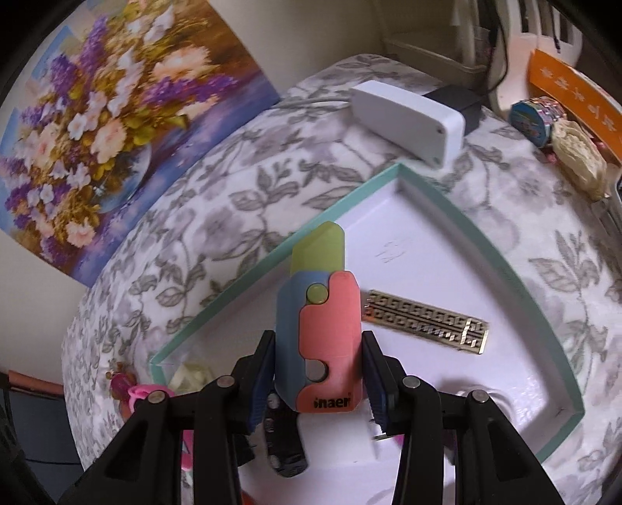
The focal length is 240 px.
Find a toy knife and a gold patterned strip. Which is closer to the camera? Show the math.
Toy knife: at (318, 326), depth: about 10.6 cm
Gold patterned strip: at (425, 321), depth: about 12.8 cm
Compare the depths: 10.6 < 12.8
Answer: toy knife
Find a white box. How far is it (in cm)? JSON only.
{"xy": [408, 115], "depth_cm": 15.2}
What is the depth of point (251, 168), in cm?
24.7
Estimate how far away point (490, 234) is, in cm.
14.2
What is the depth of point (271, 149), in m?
0.252
